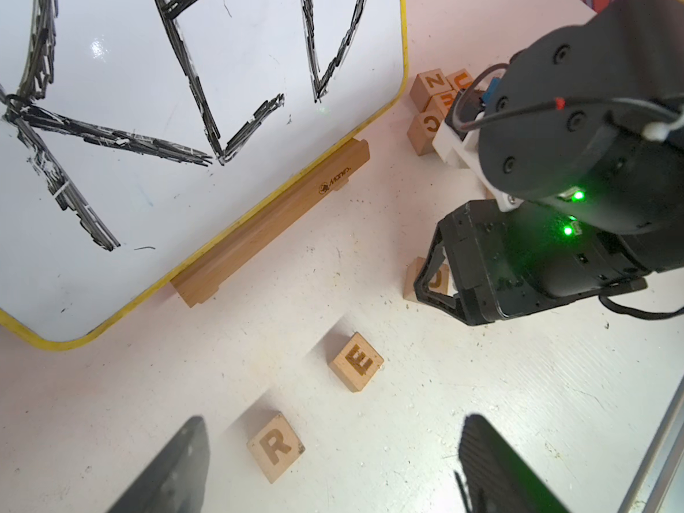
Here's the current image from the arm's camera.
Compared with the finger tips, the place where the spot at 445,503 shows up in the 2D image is lower.
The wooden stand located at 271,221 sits 218 mm from the gripper's fingertips.
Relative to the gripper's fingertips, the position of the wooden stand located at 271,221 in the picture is higher.
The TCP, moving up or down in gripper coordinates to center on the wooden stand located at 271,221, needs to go 50 mm down.
